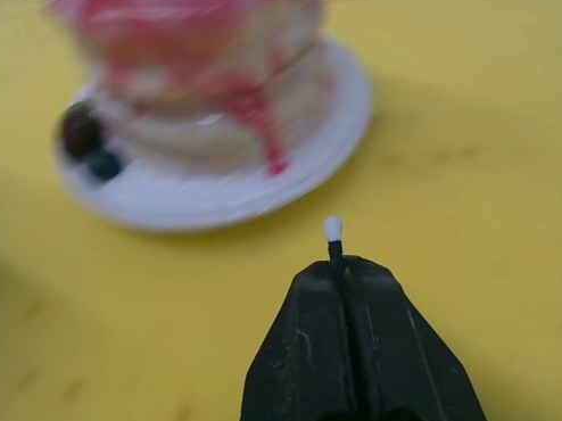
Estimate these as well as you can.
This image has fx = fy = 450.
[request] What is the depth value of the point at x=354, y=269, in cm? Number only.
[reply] 8.7
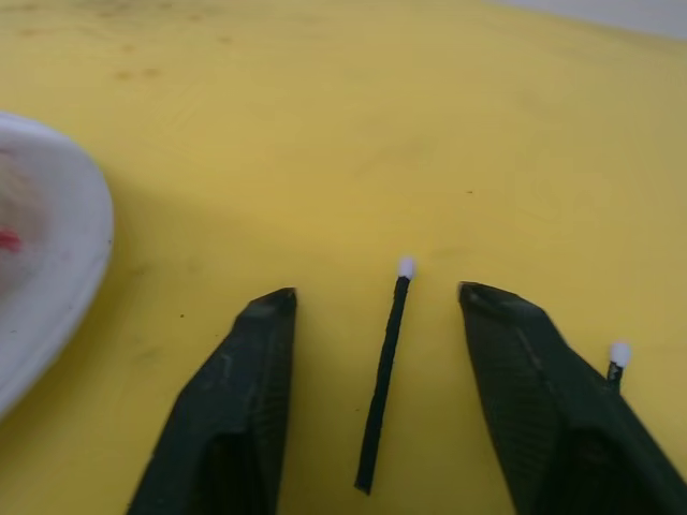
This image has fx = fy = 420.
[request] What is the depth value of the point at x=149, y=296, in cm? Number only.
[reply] 9.9
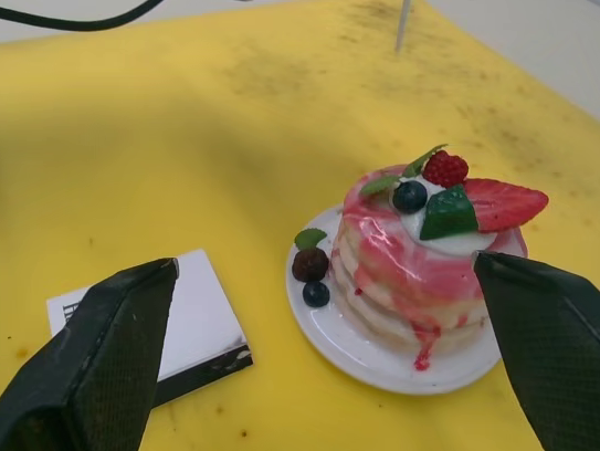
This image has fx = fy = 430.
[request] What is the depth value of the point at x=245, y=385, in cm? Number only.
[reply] 20.4
